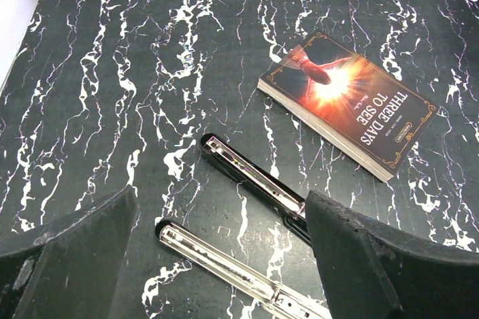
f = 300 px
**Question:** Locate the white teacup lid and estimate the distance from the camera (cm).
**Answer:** Not found.

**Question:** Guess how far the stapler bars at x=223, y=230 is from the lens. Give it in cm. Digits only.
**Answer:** 34.2

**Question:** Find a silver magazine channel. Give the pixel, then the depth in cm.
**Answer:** x=239, y=269, 30.9 centimetres

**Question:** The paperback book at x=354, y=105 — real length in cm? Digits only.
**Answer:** 20.5

